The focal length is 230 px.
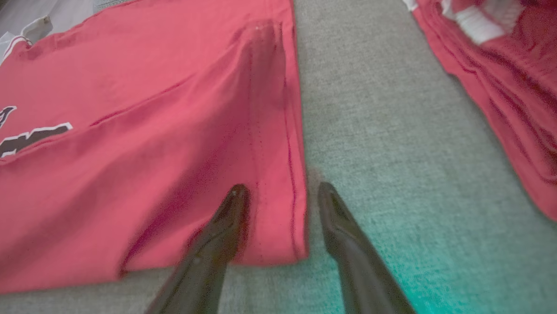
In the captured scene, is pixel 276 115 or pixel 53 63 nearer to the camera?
pixel 276 115

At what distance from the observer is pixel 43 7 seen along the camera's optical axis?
4.903 ft

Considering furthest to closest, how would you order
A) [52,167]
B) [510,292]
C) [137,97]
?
[137,97] > [52,167] > [510,292]

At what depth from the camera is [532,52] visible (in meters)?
0.096

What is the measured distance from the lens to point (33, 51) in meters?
0.214

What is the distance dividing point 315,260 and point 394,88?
8.8 centimetres

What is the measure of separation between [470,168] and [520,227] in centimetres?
2.6

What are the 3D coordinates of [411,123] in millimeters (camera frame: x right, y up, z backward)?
(59, 15, -103)

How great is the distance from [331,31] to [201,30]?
8.9cm

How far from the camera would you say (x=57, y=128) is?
14.5cm

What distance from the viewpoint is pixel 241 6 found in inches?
6.68

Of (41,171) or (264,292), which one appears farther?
(41,171)

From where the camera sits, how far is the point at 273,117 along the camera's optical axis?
0.106 m

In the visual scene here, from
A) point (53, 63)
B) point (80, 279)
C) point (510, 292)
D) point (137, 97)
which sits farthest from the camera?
point (53, 63)

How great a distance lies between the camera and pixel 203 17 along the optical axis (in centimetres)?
17.3

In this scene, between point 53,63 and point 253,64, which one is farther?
point 53,63

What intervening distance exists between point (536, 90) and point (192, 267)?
5.55 inches

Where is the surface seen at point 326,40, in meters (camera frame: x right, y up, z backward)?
(0.027, 0.067, -0.137)

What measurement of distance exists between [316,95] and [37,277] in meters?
0.158

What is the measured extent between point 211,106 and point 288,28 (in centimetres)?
8.1

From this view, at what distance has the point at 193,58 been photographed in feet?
0.489

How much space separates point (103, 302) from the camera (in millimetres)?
93

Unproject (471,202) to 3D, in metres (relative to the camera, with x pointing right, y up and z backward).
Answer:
(0.073, -0.017, -0.085)
